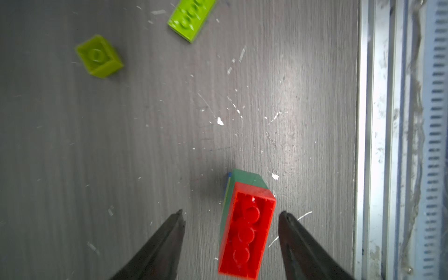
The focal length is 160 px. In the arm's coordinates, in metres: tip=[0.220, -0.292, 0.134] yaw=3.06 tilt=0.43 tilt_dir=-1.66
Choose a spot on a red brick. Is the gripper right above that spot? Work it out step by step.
Red brick: at (247, 232)
Going straight down, the gripper lands at: (227, 202)
Offset right in the picture ~ 0.015 m
Offset up in the picture ~ -0.019 m
Picture right, in the arm's axes = (cos(yaw), sin(yaw)) = (cos(3.06), sin(3.06)) = (-0.997, 0.082)
Picture up, in the arm's axes = (-sin(yaw), cos(yaw)) = (-0.082, -0.997)
Move = offset right * picture right + offset up * picture up = 0.015 * (-0.997, 0.082) + (-0.019) * (-0.082, -0.997) = (-0.013, 0.020) m
Target = tip + move = (0.220, -0.292) + (-0.013, 0.020) = (0.207, -0.272) m
Length of the move = sqrt((-0.013)**2 + 0.020**2) = 0.024 m
Lined up (within 0.02 m)? 0.024 >= 0.02, so no
